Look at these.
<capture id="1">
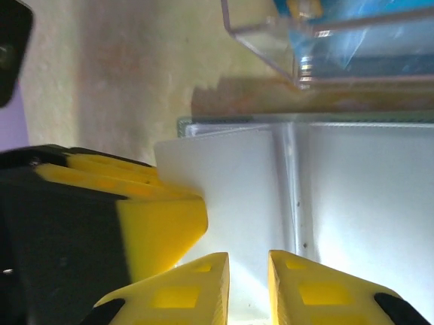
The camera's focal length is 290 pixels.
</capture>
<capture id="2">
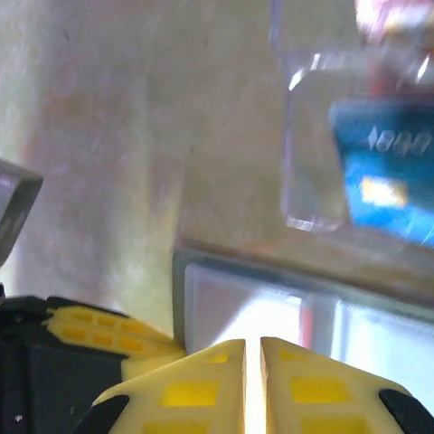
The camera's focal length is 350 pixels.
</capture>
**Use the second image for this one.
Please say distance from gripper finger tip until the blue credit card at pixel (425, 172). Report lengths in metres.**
around 0.061 metres

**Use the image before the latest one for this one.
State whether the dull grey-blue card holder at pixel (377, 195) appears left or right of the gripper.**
right

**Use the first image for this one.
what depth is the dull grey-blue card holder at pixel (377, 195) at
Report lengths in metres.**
around 0.108 metres

